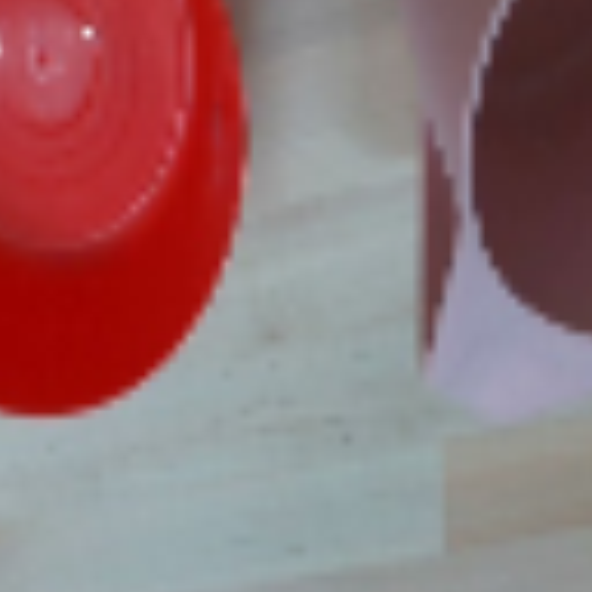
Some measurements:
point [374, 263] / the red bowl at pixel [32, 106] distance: 12 cm
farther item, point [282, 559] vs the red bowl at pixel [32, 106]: Point [282, 559]
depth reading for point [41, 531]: 39 cm
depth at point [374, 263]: 37 cm
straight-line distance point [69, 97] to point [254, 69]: 6 cm
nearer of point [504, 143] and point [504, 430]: Point [504, 143]
